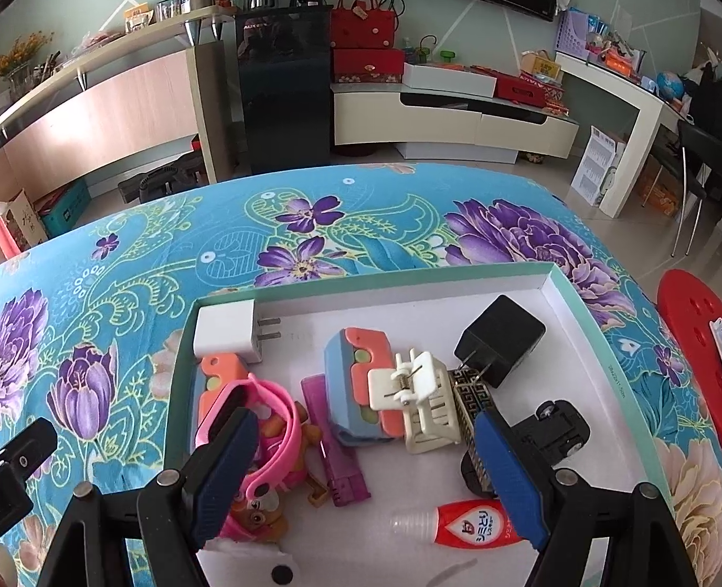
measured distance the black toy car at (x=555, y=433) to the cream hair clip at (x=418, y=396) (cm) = 8
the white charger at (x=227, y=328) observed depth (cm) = 19
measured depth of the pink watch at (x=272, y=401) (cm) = 15
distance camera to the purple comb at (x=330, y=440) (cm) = 16
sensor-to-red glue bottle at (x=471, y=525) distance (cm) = 12
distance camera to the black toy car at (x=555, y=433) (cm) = 13
